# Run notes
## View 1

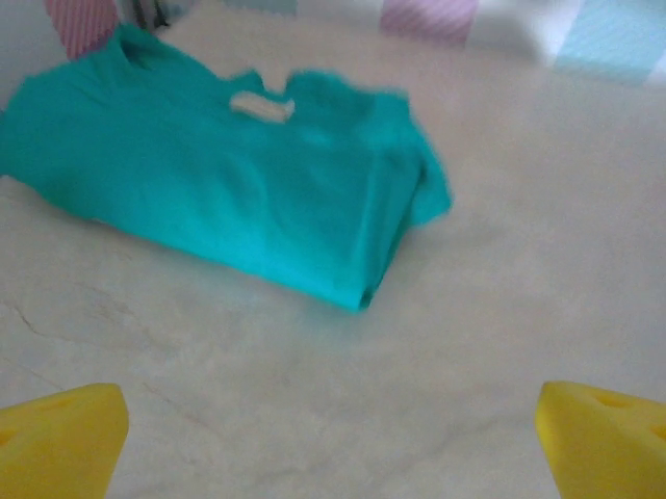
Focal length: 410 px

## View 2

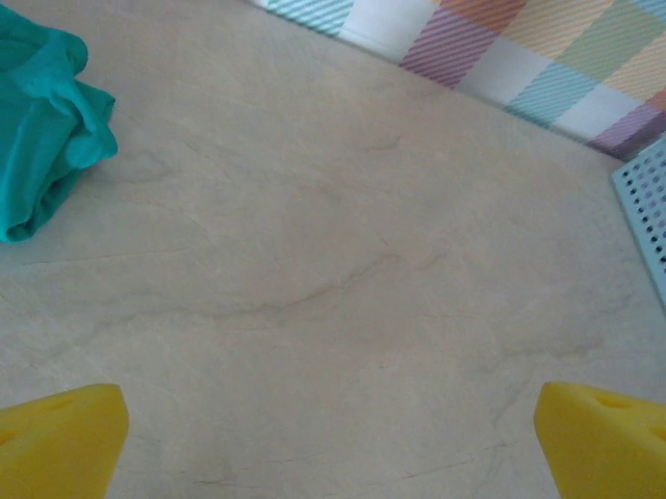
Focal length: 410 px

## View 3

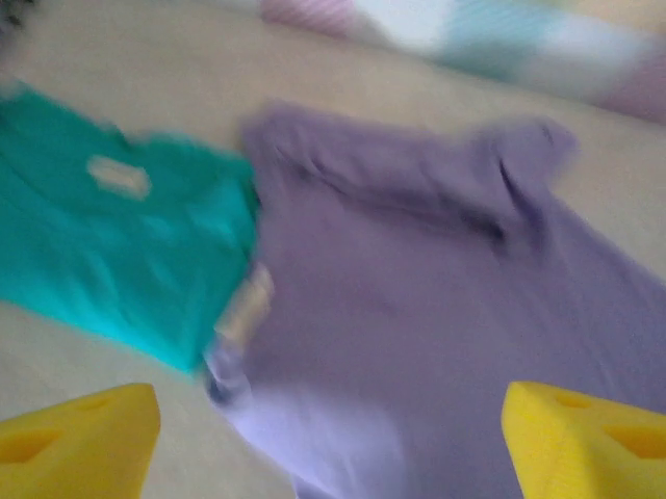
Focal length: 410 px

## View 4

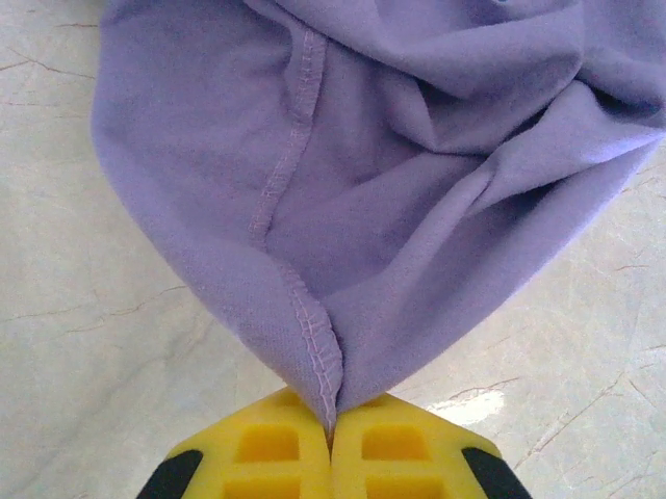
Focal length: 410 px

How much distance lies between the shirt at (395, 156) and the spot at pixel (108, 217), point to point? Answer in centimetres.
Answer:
10.3 centimeters
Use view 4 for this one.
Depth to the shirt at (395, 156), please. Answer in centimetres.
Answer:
14.9 centimeters
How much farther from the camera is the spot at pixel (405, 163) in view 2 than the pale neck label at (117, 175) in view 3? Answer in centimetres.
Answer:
13.9 centimeters
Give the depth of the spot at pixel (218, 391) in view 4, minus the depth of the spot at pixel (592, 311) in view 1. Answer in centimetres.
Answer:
-8.4 centimeters
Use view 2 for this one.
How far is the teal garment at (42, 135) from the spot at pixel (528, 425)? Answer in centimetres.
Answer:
43.2 centimeters
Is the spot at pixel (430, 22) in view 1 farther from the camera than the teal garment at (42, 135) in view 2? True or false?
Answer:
True
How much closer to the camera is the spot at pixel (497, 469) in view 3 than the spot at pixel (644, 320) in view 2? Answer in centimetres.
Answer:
20.1 centimeters
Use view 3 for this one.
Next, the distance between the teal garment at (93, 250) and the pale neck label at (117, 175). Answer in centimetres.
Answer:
6.4 centimeters
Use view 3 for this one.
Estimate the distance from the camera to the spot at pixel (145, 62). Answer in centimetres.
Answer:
37.2 centimeters
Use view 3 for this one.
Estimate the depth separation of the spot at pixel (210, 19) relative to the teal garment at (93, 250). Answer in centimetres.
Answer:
13.4 centimeters
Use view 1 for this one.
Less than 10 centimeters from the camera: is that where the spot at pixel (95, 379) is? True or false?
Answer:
False
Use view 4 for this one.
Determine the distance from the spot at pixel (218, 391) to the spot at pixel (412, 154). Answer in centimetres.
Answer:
10.9 centimeters
